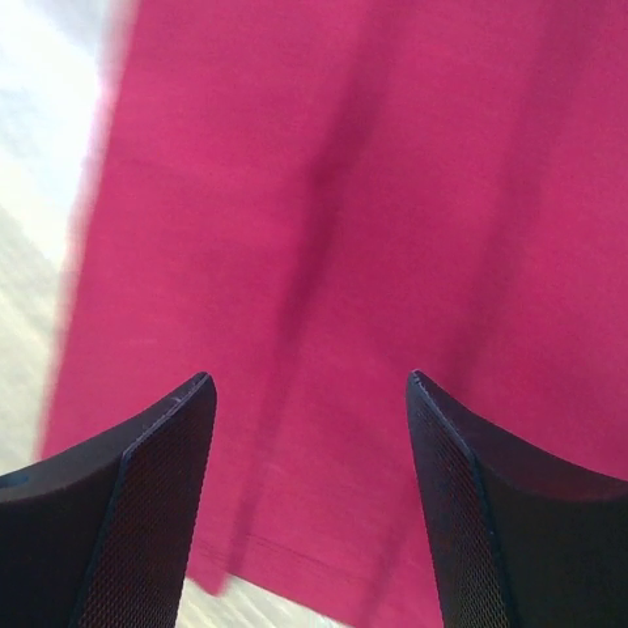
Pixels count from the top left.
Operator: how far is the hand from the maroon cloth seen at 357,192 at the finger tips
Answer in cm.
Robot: 10.0 centimetres
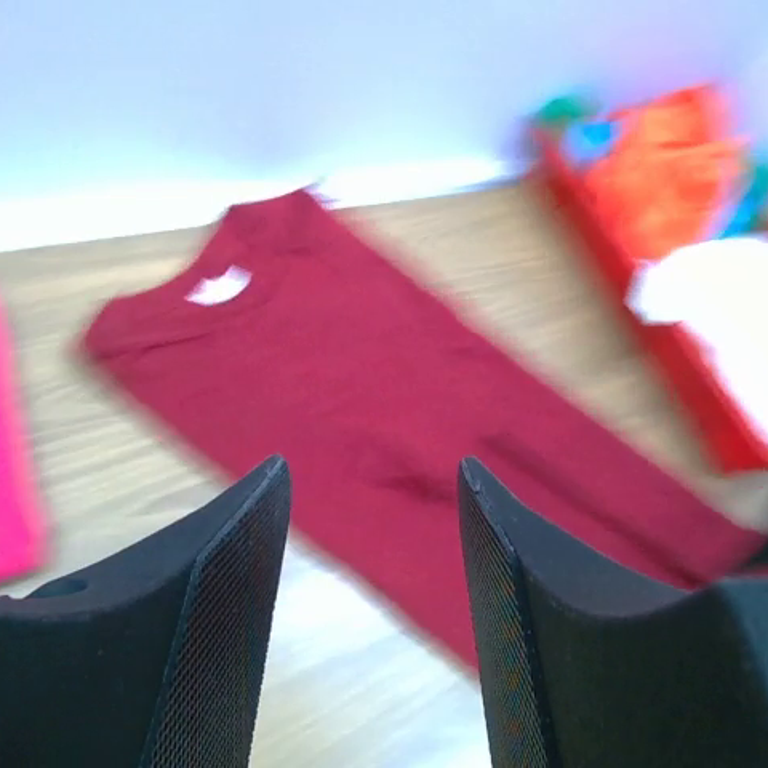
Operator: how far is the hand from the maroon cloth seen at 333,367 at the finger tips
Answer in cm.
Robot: 37.6 centimetres
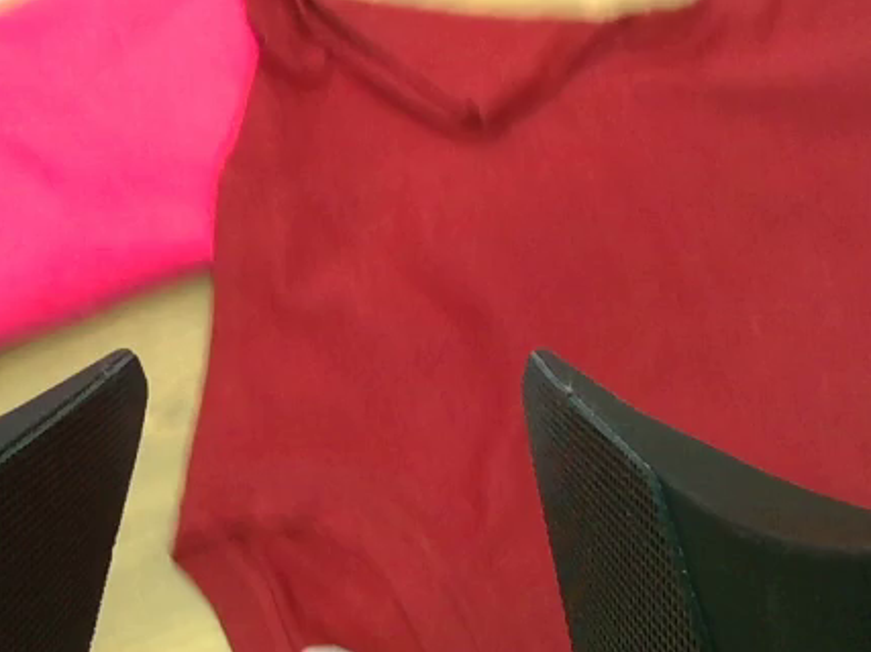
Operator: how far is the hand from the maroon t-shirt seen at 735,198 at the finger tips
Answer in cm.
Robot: 25.6 centimetres
